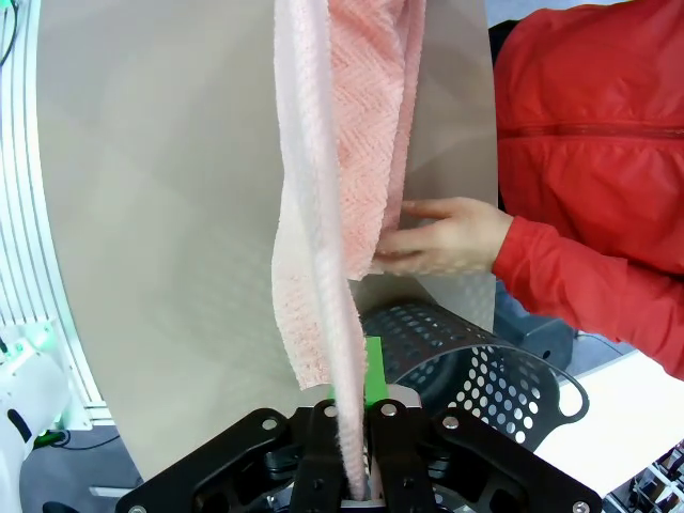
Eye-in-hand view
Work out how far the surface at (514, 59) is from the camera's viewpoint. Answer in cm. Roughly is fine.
about 45 cm
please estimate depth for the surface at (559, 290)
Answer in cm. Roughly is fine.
about 36 cm
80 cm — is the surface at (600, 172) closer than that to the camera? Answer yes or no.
yes
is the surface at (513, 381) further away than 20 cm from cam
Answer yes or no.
yes
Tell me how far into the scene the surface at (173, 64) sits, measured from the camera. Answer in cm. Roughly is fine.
about 38 cm
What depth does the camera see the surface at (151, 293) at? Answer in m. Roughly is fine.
about 0.45 m
